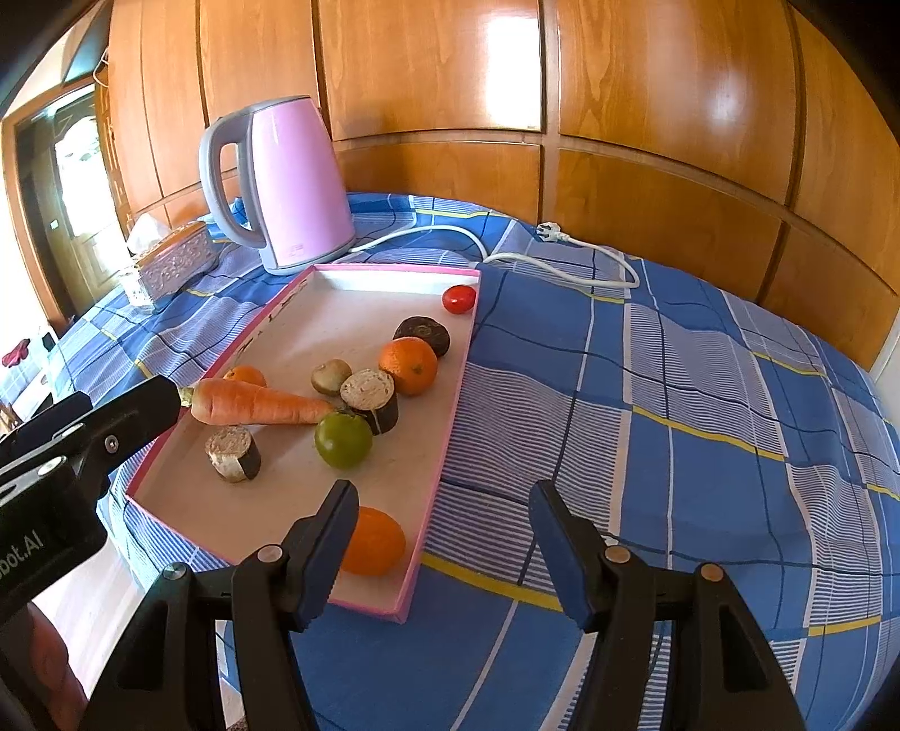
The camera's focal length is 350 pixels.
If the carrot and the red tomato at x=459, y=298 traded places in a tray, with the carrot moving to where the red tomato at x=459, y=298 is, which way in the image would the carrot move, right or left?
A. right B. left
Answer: A
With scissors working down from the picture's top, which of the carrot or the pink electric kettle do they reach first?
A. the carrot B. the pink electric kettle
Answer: B
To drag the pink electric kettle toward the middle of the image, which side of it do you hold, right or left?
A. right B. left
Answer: A
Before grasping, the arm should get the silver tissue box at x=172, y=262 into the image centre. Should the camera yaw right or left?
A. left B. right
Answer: A
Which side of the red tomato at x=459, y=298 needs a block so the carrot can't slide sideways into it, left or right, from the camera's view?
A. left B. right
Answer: A
